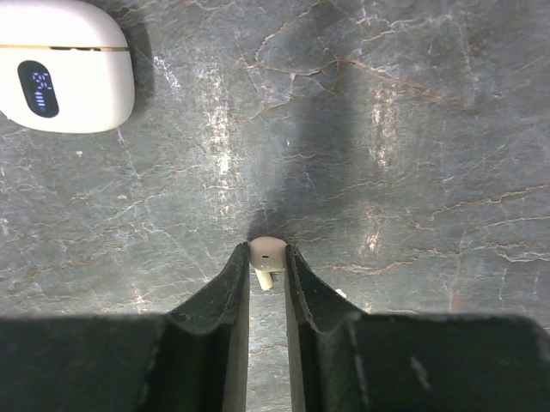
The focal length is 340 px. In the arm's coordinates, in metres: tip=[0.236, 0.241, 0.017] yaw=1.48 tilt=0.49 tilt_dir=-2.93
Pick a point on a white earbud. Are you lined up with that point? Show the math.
White earbud: pixel (266, 249)
Spot straight below the gripper: (269, 253)
Gap right in the image ≈ 0.000 m
Gap up in the image ≈ 0.003 m
Image right, in the arm's axes = (cos(yaw), sin(yaw)) = (cos(1.48), sin(1.48)) = (0.091, 0.996)
Image up, in the arm's axes = (-sin(yaw), cos(yaw)) = (-0.996, 0.091)
Move = gap right × image right + gap up × image up = 0.000 × (0.091, 0.996) + 0.003 × (-0.996, 0.091) = (-0.003, 0.000) m
Target = tip + move = (0.236, 0.241) + (-0.003, 0.000) = (0.233, 0.241) m
Distance to move = √((-0.003)² + 0.000²) = 0.003 m
Lined up (within 0.02 m)? 0.003 < 0.02, so yes
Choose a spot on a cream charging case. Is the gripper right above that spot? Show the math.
Cream charging case: pixel (67, 76)
Spot straight below the gripper: (269, 253)
Gap right in the image ≈ -0.065 m
Gap up in the image ≈ 0.074 m
Image right, in the arm's axes = (cos(yaw), sin(yaw)) = (cos(1.48), sin(1.48)) = (0.091, 0.996)
Image up, in the arm's axes = (-sin(yaw), cos(yaw)) = (-0.996, 0.091)
Move = gap right × image right + gap up × image up = -0.065 × (0.091, 0.996) + 0.074 × (-0.996, 0.091) = (-0.080, -0.058) m
Target = tip + move = (0.236, 0.241) + (-0.080, -0.058) = (0.156, 0.183) m
Distance to move = √((-0.080)² + (-0.058)²) = 0.099 m
Lined up (within 0.02 m)? 0.099 ≥ 0.02, so no
